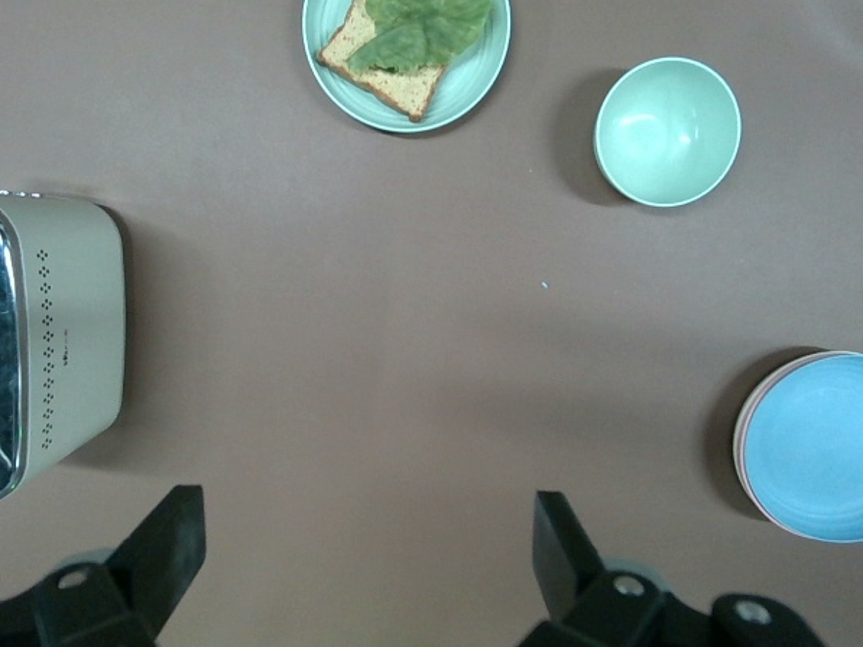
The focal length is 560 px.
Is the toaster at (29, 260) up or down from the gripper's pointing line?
up
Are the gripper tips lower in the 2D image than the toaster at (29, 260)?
yes
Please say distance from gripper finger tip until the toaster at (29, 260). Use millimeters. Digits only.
400
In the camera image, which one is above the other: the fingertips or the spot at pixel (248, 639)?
the fingertips
